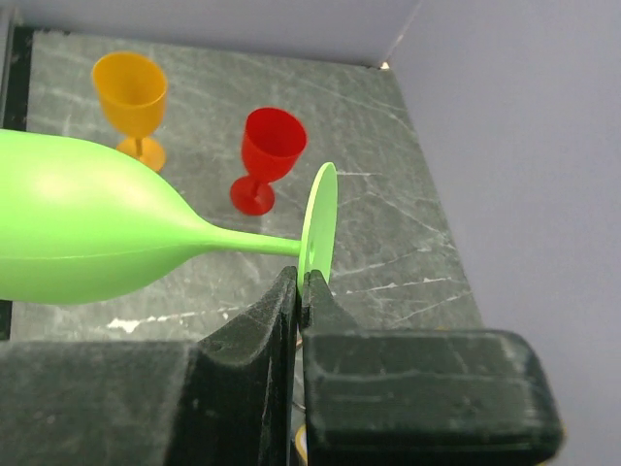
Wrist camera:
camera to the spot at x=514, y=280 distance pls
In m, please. 0.619 metres or so.
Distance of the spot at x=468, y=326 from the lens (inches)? Its depth is about 26.5 inches.
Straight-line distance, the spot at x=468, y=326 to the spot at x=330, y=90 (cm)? Looks like 53.5 centimetres.
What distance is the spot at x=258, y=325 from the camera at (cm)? Maybe 9.3 centimetres.
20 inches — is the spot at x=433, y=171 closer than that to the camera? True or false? false
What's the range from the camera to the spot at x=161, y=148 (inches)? I'd estimate 24.1 inches.
